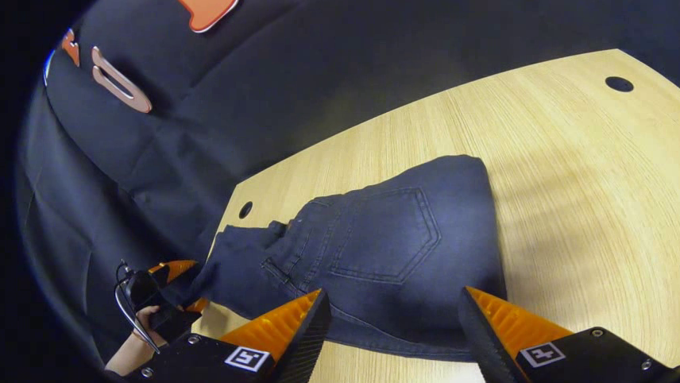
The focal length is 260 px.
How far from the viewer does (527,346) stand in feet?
0.20

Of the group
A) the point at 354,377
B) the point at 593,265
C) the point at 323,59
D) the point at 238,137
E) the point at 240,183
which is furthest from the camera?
the point at 240,183

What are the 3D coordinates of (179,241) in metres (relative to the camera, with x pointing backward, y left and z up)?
(-0.825, 0.632, -0.215)

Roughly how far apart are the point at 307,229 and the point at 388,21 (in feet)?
1.25

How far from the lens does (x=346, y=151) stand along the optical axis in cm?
48.9

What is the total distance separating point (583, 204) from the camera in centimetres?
17.2

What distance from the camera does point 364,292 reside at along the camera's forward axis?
22.7cm

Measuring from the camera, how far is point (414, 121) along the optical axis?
1.391ft

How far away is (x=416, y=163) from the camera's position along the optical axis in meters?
0.36

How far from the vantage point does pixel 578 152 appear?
0.20 metres

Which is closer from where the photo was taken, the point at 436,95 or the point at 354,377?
the point at 354,377

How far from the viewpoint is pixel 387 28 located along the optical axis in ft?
1.05

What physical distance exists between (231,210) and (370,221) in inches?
20.40

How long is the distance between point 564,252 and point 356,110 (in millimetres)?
448

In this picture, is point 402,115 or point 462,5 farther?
point 402,115

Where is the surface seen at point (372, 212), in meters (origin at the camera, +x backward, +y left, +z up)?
(-0.282, -0.036, -0.027)

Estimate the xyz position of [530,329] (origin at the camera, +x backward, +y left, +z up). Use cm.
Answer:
(-7.2, -8.0, -7.2)

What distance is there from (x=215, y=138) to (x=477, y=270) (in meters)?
0.61

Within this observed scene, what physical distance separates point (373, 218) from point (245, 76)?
0.39 m

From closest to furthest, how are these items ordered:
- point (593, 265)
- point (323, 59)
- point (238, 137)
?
point (593, 265), point (323, 59), point (238, 137)

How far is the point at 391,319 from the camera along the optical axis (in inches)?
7.75

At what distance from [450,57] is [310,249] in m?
0.41
